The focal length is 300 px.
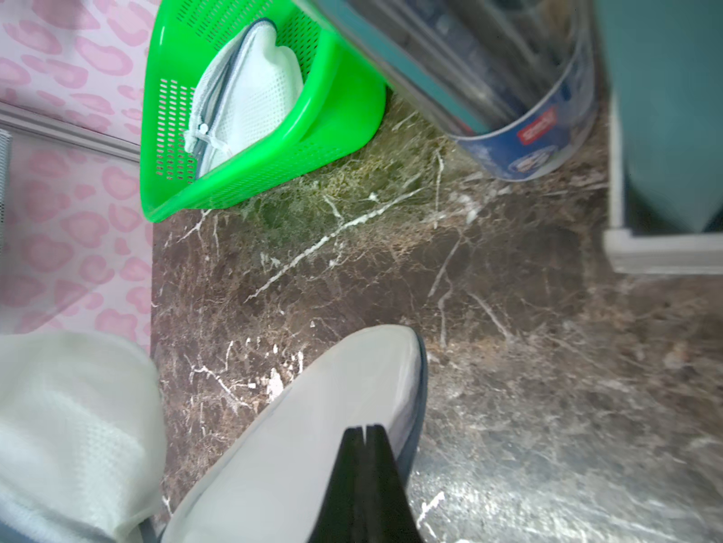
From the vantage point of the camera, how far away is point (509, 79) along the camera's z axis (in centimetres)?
10.5

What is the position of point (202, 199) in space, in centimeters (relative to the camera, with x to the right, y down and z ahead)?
(-15.0, -6.3, 28.5)

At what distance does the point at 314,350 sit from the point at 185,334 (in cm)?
34.3

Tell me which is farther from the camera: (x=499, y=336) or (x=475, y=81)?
(x=499, y=336)

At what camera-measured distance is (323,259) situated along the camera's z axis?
0.990ft

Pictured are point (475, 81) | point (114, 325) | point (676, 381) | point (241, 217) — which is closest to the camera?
point (475, 81)

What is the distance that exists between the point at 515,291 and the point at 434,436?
0.111 meters

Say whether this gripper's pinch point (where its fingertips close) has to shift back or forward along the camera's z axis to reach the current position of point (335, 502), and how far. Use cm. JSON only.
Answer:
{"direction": "back", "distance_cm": 2.8}

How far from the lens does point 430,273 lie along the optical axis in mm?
225

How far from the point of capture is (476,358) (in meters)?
0.199

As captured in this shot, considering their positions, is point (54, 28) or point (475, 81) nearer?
point (475, 81)

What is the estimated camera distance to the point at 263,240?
1.239 feet

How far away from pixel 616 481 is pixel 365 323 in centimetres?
17.4

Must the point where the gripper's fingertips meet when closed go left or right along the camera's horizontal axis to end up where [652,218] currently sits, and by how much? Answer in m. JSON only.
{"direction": "right", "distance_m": 0.081}

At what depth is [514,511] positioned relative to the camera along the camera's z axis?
180 millimetres

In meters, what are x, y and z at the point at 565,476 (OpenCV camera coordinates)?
(0.110, 0.104, 0.165)

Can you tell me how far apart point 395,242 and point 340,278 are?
0.067 m

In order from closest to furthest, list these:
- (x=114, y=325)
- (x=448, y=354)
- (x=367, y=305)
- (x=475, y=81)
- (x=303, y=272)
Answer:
(x=475, y=81), (x=448, y=354), (x=367, y=305), (x=303, y=272), (x=114, y=325)

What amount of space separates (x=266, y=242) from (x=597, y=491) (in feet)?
1.146

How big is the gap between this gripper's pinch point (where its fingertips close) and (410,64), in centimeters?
11.2

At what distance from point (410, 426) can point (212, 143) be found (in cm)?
36.4

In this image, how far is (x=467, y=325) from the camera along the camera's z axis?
20.5cm

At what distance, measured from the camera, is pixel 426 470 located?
21.7 cm

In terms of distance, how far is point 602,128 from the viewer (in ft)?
0.536

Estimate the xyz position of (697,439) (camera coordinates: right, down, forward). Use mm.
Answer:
(149, 69, 135)

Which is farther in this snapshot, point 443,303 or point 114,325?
point 114,325

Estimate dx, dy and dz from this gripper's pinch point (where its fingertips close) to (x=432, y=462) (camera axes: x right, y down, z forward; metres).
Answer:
(0.051, 0.075, 0.120)
